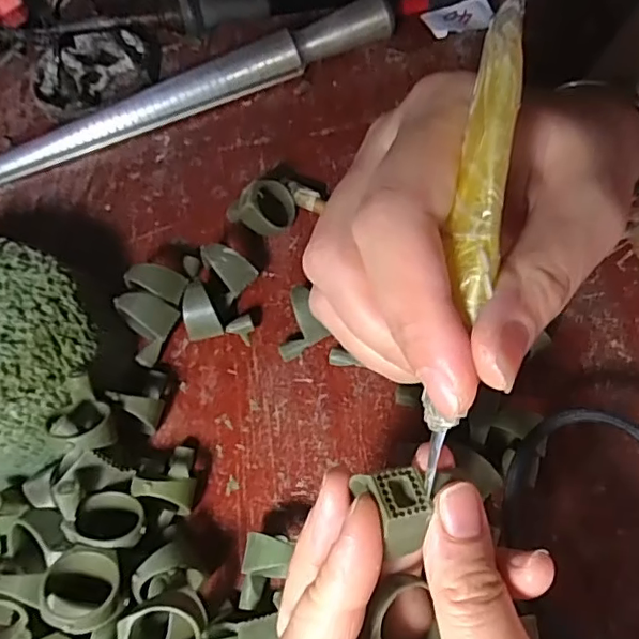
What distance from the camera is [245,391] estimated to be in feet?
0.92

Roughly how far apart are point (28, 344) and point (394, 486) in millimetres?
171

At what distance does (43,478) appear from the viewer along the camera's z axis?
0.25m

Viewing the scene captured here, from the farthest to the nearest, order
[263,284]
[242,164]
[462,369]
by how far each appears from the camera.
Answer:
[242,164] → [263,284] → [462,369]

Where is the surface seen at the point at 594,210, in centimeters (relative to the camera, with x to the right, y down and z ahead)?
(7.3, -2.8, 15.3)

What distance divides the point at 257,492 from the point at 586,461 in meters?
0.14

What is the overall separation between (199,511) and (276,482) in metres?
0.03

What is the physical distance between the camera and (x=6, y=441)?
0.25m

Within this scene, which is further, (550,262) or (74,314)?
(74,314)

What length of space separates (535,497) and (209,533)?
0.14m

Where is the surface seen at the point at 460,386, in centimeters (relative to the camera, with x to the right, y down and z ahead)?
(3.3, 1.6, 13.3)

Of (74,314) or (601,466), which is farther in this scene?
(74,314)

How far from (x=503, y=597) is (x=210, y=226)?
0.24 m

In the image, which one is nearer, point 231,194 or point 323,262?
point 323,262

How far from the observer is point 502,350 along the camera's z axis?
130 mm

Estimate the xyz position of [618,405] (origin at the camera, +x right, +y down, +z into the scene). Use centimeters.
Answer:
(13.0, 3.8, 24.4)

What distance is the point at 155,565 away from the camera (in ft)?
0.73

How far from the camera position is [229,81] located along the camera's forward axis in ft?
1.14

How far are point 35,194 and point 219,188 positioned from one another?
0.332 feet

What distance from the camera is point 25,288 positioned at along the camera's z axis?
0.27 meters

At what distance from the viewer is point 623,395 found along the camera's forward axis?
24.6 centimetres

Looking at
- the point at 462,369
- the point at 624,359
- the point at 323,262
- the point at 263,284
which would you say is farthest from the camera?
the point at 263,284

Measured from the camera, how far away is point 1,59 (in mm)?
405
